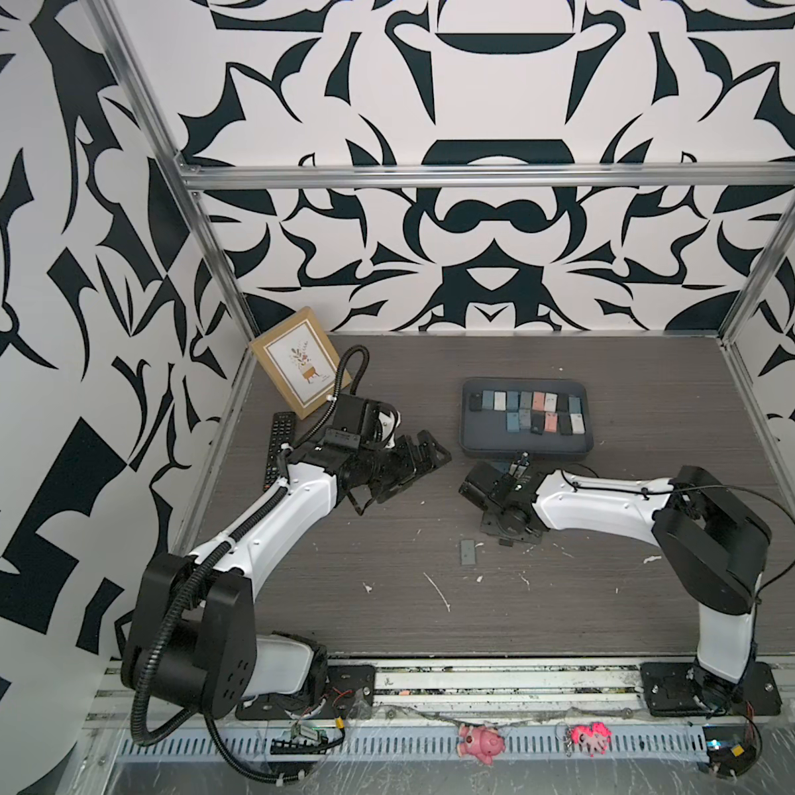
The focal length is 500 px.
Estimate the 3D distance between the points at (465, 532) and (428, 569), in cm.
9.1
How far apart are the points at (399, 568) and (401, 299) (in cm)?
60.9
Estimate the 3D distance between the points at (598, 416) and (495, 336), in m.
0.323
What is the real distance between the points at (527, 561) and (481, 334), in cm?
56.8
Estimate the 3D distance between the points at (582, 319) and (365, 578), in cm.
77.9
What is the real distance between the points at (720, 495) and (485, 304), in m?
0.793
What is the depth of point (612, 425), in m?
1.081
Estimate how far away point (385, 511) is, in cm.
94.0
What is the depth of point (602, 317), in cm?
123.8
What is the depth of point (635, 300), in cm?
120.3
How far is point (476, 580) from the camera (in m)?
0.864
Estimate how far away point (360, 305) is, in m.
1.199
